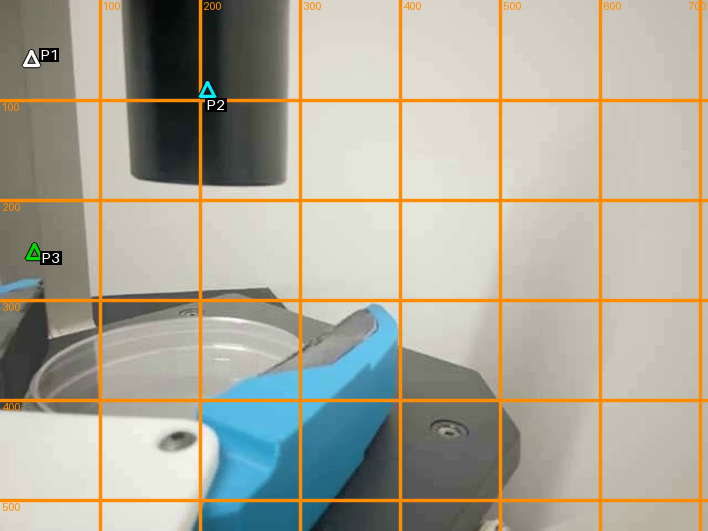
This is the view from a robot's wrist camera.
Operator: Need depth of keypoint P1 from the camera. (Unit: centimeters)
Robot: 21 centimetres.
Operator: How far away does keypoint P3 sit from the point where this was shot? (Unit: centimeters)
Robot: 22 centimetres.
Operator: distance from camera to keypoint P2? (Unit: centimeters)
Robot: 13 centimetres.
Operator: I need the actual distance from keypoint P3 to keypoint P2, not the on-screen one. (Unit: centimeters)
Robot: 15 centimetres.
